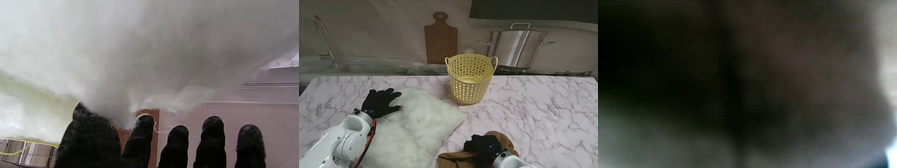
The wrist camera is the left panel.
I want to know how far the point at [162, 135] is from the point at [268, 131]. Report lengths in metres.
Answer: approx 0.278 m
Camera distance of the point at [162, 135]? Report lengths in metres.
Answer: The camera is 0.465 m from the point at [162, 135].
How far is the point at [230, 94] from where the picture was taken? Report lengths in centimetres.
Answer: Somewhere near 44.9 cm.
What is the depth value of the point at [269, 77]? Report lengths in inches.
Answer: I'd estimate 16.8 in.
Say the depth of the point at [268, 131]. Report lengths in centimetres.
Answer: 39.8 cm, roughly.
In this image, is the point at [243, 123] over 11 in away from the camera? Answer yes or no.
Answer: Yes.
